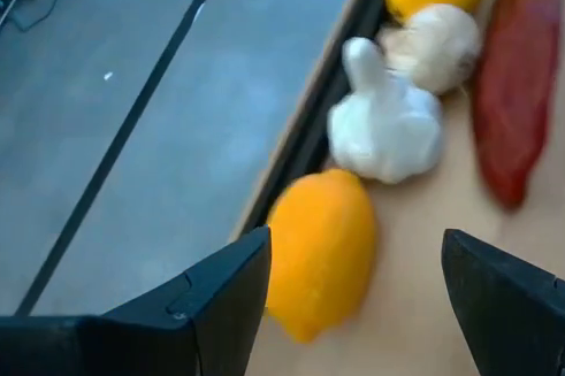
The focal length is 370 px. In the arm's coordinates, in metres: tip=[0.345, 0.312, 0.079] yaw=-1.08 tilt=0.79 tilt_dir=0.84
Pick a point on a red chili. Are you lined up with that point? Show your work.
Red chili: pixel (516, 86)
Where the gripper would land if lowered straight down: (403, 275)
Offset right in the picture ≈ 0.062 m
Offset up in the picture ≈ 0.080 m
Picture right, in the arm's axes = (cos(yaw), sin(yaw)) = (cos(-1.08), sin(-1.08)) = (0.471, -0.882)
Picture up, in the arm's axes = (-sin(yaw), cos(yaw)) = (0.882, 0.471)
Move = offset right · picture right + offset up · picture up = 0.062 · (0.471, -0.882) + 0.080 · (0.882, 0.471) = (0.100, -0.017) m
New position = tip + move = (0.345, 0.312) + (0.100, -0.017) = (0.445, 0.295) m
Distance to move = √(0.100² + (-0.017)²) = 0.101 m
Lined up (within 0.02 m)? 0.101 ≥ 0.02, so no
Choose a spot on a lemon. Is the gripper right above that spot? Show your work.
Lemon: pixel (314, 255)
Where the gripper would land if lowered straight down: (403, 275)
Offset right in the picture ≈ -0.029 m
Offset up in the picture ≈ 0.004 m
Picture right, in the arm's axes = (cos(yaw), sin(yaw)) = (cos(-1.08), sin(-1.08)) = (0.471, -0.882)
Picture up, in the arm's axes = (-sin(yaw), cos(yaw)) = (0.882, 0.471)
Move = offset right · picture right + offset up · picture up = -0.029 · (0.471, -0.882) + 0.004 · (0.882, 0.471) = (-0.010, 0.027) m
New position = tip + move = (0.345, 0.312) + (-0.010, 0.027) = (0.335, 0.339) m
Distance to move = √((-0.010)² + 0.027²) = 0.029 m
Lined up (within 0.02 m)? 0.029 ≥ 0.02, so no
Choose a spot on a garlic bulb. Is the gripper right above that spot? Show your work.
Garlic bulb: pixel (389, 129)
Where the gripper would land if lowered straight down: (403, 275)
Offset right in the picture ≈ 0.005 m (measured parallel to the ground, though from here the point appears left of the landing spot)
Offset up in the picture ≈ 0.060 m
Picture right, in the arm's axes = (cos(yaw), sin(yaw)) = (cos(-1.08), sin(-1.08)) = (0.471, -0.882)
Picture up, in the arm's axes = (-sin(yaw), cos(yaw)) = (0.882, 0.471)
Move = offset right · picture right + offset up · picture up = 0.005 · (0.471, -0.882) + 0.060 · (0.882, 0.471) = (0.055, 0.024) m
New position = tip + move = (0.345, 0.312) + (0.055, 0.024) = (0.400, 0.336) m
Distance to move = √(0.055² + 0.024²) = 0.060 m
Lined up (within 0.02 m)? 0.060 ≥ 0.02, so no
